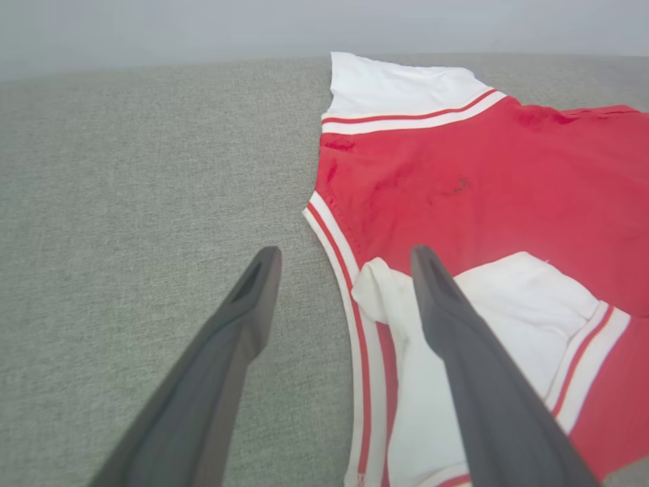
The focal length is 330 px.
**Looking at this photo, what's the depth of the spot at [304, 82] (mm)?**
The camera is 295 mm from the spot at [304, 82].

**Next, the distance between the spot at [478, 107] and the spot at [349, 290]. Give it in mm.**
Estimated: 204 mm.

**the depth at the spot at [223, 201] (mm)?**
It's about 221 mm away.

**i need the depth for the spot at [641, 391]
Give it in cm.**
Around 16.9 cm.

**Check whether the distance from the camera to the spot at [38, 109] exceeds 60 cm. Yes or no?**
No

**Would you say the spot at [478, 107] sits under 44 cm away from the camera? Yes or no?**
Yes

